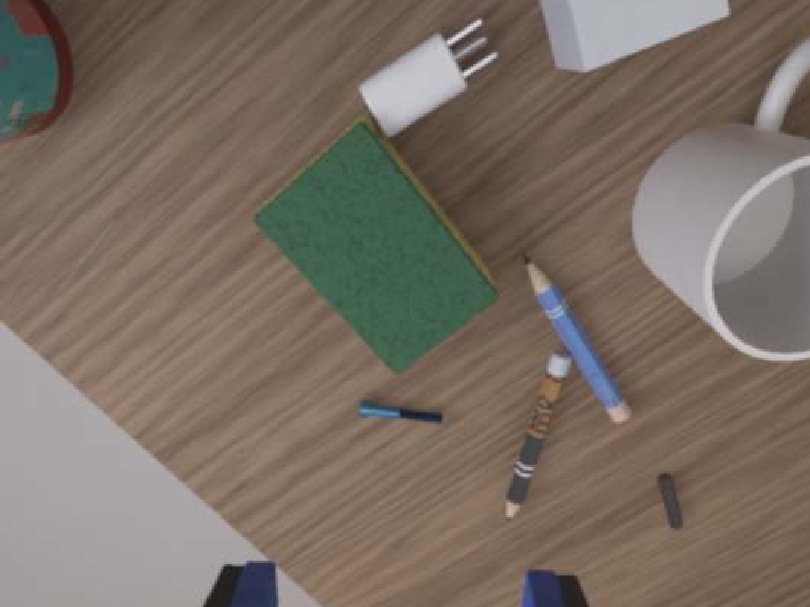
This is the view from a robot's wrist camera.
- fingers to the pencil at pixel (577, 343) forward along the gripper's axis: 8.0 inches
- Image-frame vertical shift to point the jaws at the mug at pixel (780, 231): Up
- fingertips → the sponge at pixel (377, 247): 7.0 inches
